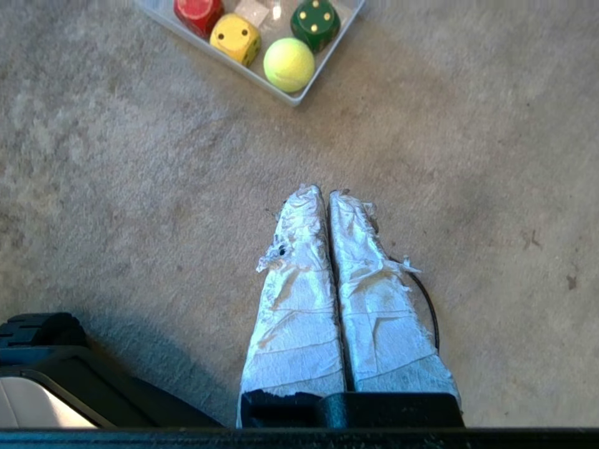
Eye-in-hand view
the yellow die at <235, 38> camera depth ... 49.9 centimeters.
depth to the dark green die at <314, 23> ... 49.9 centimeters.
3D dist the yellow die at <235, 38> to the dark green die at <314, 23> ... 10.1 centimeters.
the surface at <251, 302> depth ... 55.7 centimeters.
